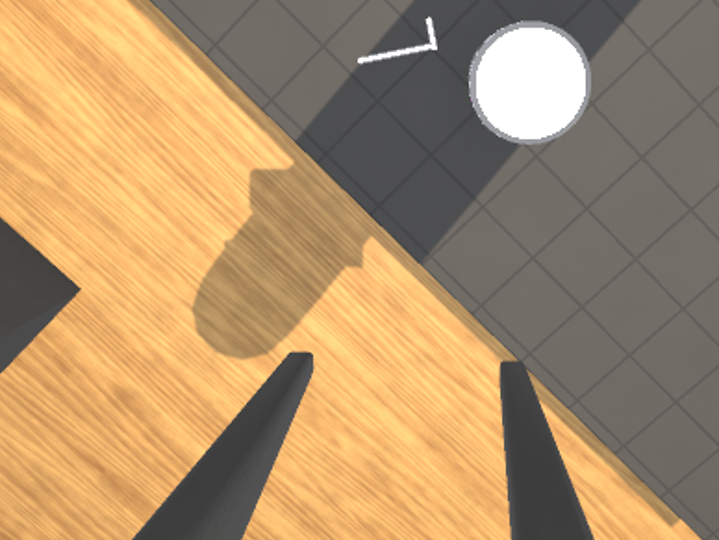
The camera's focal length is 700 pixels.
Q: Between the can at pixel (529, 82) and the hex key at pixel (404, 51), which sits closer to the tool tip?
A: the can
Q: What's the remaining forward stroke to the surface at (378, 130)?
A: 40.5 cm
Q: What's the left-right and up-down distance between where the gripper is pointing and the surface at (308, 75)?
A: left: 11.1 cm, up: 2.7 cm
